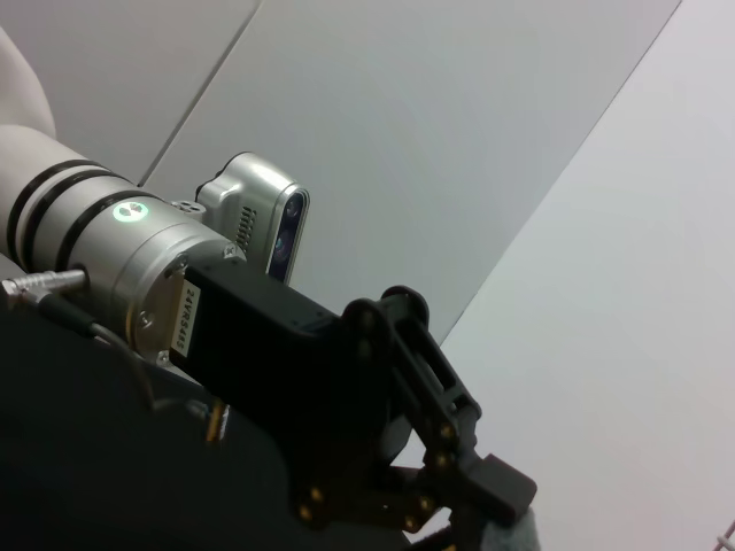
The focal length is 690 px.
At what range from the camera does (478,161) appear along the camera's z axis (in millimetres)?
751

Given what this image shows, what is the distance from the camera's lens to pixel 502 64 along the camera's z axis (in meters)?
0.723

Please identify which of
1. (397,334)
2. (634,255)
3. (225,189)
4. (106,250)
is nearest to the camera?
(397,334)

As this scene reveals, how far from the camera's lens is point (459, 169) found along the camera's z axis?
0.745 m

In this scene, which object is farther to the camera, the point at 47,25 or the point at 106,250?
the point at 47,25

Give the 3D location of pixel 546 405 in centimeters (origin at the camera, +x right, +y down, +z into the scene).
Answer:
(16.2, 12.2, 66.4)

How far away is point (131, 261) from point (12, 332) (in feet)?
1.356

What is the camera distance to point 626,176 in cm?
72.8

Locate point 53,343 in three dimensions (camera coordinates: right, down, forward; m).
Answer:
(-0.282, 0.058, 0.615)

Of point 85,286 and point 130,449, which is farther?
point 130,449

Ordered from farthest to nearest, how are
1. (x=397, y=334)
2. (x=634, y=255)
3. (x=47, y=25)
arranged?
1. (x=634, y=255)
2. (x=47, y=25)
3. (x=397, y=334)

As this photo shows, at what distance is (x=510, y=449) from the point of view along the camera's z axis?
0.671 meters

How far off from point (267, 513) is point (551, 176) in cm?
48.0

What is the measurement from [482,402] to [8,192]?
0.541 metres

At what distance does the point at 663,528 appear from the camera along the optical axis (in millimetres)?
533

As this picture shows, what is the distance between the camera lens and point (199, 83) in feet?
1.983

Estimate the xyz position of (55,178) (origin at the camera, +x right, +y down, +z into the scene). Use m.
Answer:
(-0.125, -0.039, 0.275)

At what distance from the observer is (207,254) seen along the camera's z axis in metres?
0.248

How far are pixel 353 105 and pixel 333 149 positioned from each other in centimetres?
4.6

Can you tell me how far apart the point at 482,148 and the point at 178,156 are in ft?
1.047

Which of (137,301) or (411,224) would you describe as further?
(411,224)

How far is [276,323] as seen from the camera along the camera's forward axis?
0.218 m

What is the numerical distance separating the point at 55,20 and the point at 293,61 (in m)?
0.195
